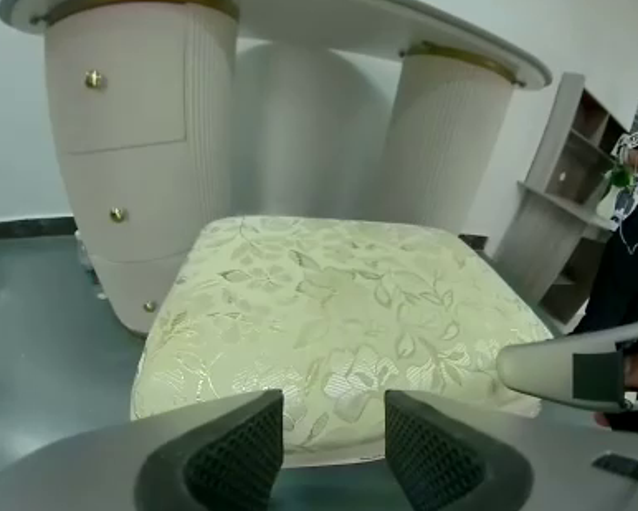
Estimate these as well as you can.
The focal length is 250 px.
- How much larger is the depth of the spot at pixel x=146, y=242 than that of the spot at pixel x=349, y=306?
- That's about 24.0 cm.
- Could you tell me how far apart the cushion at x=323, y=315 and the spot at pixel x=394, y=245 really are?
- 13.1 cm or so.
- How far away does the cushion at x=323, y=315 sit from the point where this was shot?
- The depth is 18.3 cm.
- Depth to the spot at pixel x=476, y=333, please.
- Somewhere near 18.1 cm.
- Depth to the spot at pixel x=394, y=245, please.
- 27.0 cm.
- Which sits closer to the camera, the spot at pixel x=495, y=247 or the spot at pixel x=538, y=197, in this frame?
- The spot at pixel x=538, y=197, I think.
